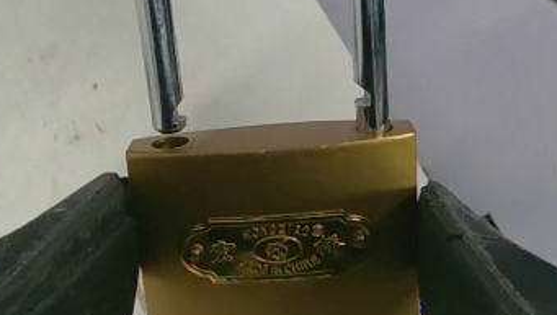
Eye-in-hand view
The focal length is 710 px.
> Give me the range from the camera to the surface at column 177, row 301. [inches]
5.4 in
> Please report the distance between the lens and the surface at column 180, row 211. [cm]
13.2 cm
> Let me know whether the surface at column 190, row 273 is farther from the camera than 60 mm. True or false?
true
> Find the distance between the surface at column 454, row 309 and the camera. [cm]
10.2 cm
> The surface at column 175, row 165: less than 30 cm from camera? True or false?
true
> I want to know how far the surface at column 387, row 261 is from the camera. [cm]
13.8 cm
